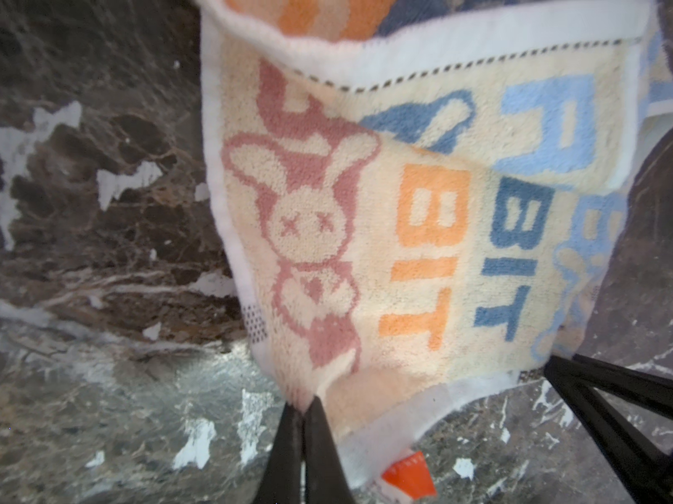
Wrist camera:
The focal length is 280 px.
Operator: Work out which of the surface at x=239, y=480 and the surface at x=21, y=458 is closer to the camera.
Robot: the surface at x=21, y=458
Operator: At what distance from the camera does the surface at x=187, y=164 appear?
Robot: 3.6 inches
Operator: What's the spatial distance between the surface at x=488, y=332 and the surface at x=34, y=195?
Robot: 8.0 inches
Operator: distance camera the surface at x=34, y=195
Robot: 2.9 inches
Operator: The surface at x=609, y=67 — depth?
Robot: 4.7 inches
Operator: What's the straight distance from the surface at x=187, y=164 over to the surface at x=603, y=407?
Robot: 10.4 inches
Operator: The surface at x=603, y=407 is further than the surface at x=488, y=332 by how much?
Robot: 1.2 inches
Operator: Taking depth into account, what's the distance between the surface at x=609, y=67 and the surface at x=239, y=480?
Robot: 8.7 inches
